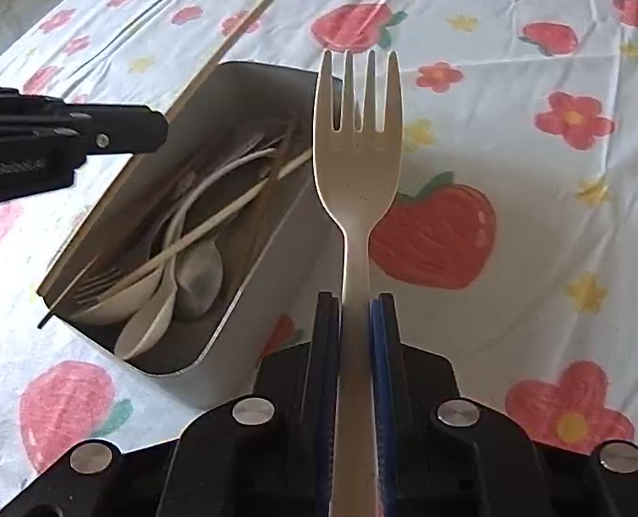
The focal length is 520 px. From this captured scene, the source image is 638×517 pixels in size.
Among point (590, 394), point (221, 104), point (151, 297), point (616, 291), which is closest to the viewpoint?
point (590, 394)

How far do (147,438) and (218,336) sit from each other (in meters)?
0.089

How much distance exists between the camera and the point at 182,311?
0.982 ft

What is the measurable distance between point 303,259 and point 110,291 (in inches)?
4.46

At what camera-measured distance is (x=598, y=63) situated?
0.347m

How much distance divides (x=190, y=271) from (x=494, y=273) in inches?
6.84

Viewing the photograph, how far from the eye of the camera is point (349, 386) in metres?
0.113

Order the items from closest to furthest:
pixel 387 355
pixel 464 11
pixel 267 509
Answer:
pixel 267 509, pixel 387 355, pixel 464 11

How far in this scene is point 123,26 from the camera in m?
0.511

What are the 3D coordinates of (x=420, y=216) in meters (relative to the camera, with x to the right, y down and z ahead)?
(0.060, -0.025, 0.308)

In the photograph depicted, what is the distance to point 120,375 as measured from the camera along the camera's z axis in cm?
29.0

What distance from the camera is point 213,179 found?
1.057ft

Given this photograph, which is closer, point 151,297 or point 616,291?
point 616,291

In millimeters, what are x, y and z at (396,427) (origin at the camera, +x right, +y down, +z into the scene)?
(12, 28, 83)

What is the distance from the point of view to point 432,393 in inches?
3.65

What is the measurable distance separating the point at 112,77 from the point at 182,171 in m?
0.190

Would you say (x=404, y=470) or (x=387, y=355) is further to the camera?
(x=387, y=355)

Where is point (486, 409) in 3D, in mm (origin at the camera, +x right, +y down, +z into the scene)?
(28, 26, 82)

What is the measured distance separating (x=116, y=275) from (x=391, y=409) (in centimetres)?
26.9

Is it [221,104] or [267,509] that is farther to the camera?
[221,104]

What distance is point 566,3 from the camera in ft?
1.290

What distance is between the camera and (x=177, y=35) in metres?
0.473

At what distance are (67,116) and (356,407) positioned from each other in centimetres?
14.5
